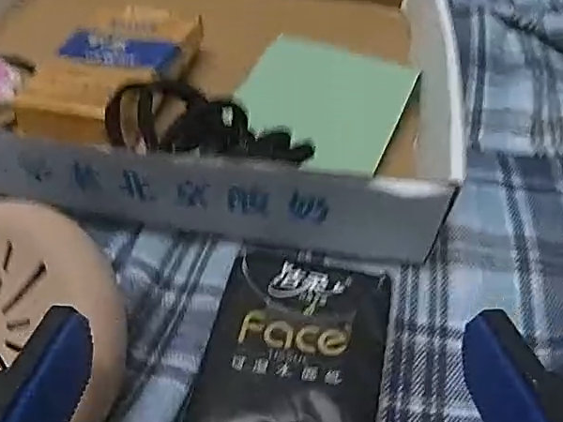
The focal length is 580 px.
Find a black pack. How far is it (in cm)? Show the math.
Position in the image: (289, 370)
Edges: (202, 356), (380, 387)
Size in the image = √((380 - 202)² + (387 - 356)²) = 181 px
Physical size ≈ 4.6 cm
Depth = focal length · physical size / size in the image = 580 · 4.6 / 181 = 14.7 cm
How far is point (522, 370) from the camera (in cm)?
8.6
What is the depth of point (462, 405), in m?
0.152
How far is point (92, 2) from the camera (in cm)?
31.2
